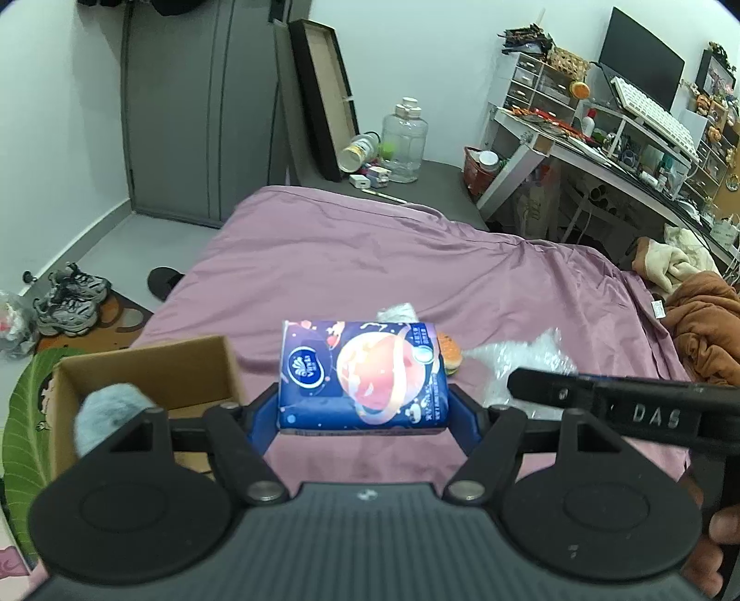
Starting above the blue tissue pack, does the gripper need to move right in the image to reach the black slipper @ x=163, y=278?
no

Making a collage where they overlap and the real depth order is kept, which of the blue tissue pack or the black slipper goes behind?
the black slipper

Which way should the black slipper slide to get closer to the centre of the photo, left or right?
right

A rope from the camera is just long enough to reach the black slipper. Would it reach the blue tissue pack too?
yes

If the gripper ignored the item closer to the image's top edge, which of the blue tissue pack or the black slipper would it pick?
the blue tissue pack

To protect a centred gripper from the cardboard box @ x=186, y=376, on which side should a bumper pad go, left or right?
left

